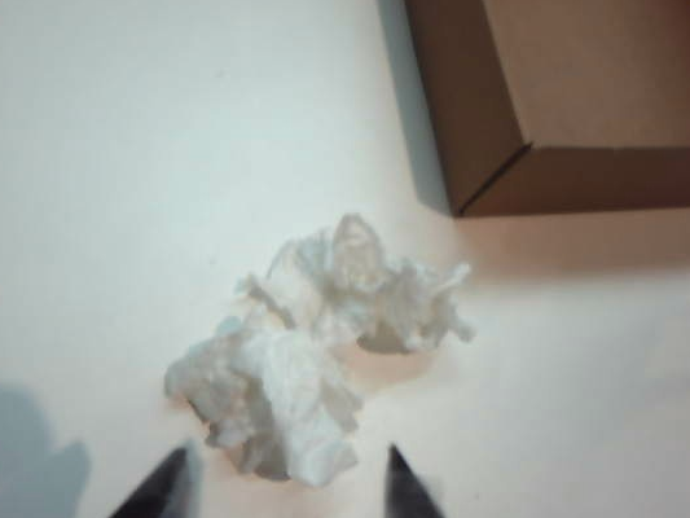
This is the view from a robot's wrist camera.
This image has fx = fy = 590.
Straight-line range from the fingertips to the box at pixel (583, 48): 29.9 centimetres.
